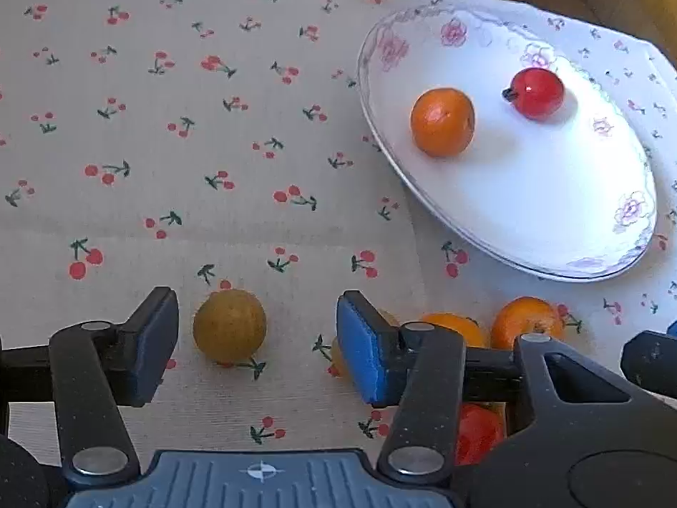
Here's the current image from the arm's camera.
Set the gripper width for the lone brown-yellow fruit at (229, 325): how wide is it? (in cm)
2.5
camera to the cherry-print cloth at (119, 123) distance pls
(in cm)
24.2
